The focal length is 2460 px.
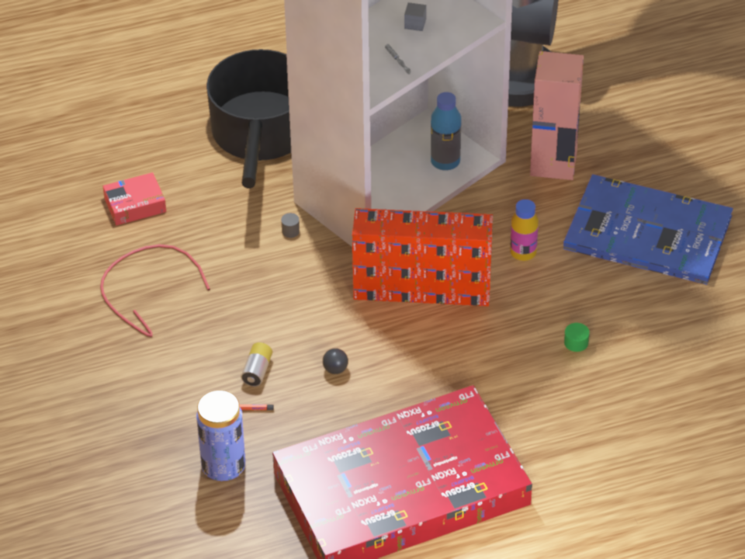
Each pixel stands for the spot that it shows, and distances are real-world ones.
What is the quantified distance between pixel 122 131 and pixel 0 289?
0.393 meters

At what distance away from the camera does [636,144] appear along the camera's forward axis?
4056 mm

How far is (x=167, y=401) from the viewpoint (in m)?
3.690

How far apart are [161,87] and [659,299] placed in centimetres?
94.2

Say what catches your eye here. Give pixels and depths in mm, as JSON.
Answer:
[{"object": "box", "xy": [421, 256], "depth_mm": 3744}, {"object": "pot", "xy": [251, 108], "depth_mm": 4120}]

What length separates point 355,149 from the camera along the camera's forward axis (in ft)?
12.257

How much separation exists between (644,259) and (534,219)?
18.7 cm

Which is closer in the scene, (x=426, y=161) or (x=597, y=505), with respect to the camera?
(x=597, y=505)

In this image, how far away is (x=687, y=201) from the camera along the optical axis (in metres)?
3.942

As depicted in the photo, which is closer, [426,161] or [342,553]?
[342,553]

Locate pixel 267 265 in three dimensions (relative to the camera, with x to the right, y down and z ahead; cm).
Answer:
(-16.6, -2.1, 387.9)

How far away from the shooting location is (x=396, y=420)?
11.795ft

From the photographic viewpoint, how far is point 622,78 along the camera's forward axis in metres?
4.166

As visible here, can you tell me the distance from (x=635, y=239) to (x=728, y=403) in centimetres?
34.4

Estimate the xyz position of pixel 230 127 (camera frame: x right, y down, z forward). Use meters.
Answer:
(-0.231, -0.246, 4.001)

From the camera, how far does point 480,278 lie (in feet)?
12.366

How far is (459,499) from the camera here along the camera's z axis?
3495 millimetres

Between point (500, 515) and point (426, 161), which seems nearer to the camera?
point (500, 515)
